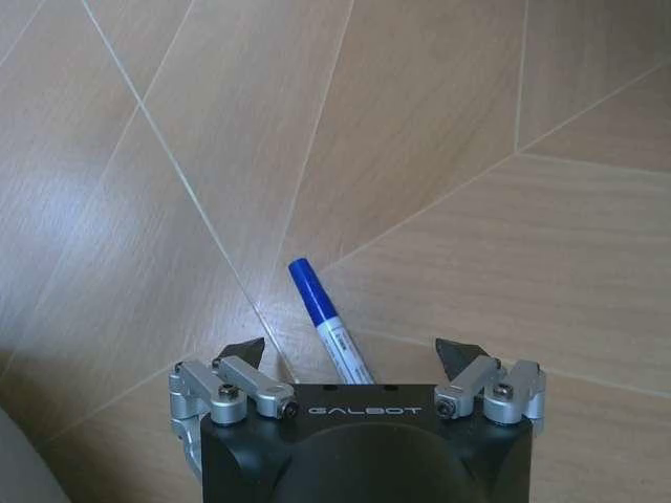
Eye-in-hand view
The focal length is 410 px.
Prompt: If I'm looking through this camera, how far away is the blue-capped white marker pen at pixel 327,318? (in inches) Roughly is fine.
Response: About 10 inches.

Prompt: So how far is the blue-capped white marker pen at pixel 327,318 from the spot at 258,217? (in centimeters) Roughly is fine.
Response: Around 10 centimeters, point to point.

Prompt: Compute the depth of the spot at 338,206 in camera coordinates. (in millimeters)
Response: 308 millimeters, roughly.

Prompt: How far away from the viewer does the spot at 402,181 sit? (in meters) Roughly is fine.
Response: It's roughly 0.31 meters from the lens.

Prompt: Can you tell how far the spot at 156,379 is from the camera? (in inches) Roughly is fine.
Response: Around 11 inches.

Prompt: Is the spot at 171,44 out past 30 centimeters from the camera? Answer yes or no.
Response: Yes

